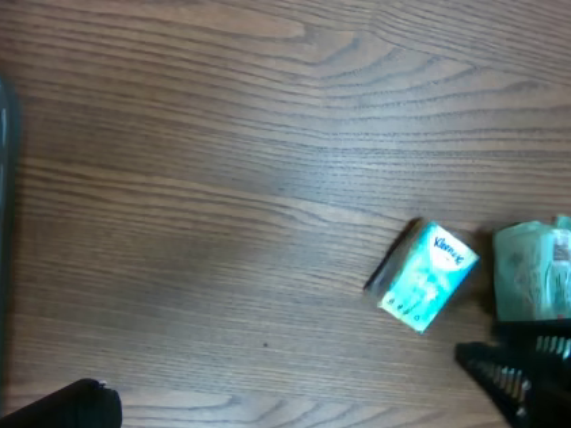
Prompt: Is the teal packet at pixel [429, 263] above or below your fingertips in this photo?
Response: above

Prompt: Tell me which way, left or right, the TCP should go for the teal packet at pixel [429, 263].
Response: right

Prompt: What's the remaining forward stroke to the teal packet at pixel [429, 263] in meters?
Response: 0.214 m

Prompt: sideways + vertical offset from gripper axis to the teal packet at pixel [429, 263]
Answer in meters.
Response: right: 0.080 m, down: 0.083 m

